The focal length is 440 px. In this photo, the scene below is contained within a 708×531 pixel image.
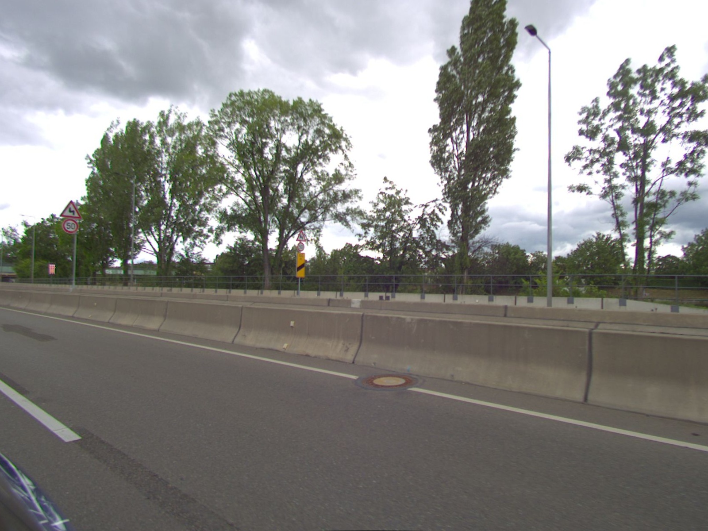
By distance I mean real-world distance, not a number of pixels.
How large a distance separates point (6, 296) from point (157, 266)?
1320 inches

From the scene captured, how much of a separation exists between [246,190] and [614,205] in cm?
2993

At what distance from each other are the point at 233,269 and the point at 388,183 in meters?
20.8

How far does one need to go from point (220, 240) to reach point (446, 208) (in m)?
21.0

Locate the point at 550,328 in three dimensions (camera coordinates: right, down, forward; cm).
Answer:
(237, 73, 520)

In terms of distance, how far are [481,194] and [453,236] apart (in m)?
3.19

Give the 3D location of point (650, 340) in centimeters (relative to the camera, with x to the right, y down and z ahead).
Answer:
(313, 77, 452)

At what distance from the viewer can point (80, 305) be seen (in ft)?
54.5

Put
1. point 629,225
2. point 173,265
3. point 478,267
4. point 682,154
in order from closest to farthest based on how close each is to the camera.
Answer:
point 682,154
point 629,225
point 478,267
point 173,265

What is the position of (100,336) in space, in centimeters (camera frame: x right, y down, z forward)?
(-615, 167, 1106)

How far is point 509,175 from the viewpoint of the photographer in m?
26.2

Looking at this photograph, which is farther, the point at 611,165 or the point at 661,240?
the point at 611,165

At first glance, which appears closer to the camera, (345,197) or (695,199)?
(695,199)

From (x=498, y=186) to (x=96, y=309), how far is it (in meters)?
21.6

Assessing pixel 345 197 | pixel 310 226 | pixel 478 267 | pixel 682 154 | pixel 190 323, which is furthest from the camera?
pixel 310 226

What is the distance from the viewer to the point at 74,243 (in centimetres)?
6105

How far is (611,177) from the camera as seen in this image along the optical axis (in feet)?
76.0

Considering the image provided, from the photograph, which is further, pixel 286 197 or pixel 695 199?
pixel 286 197

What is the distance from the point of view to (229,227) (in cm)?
4124

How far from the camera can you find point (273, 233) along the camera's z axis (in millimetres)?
40238

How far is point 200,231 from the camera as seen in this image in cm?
5300

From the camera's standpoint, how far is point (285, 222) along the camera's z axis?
3686cm

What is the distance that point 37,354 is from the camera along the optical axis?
8.67m
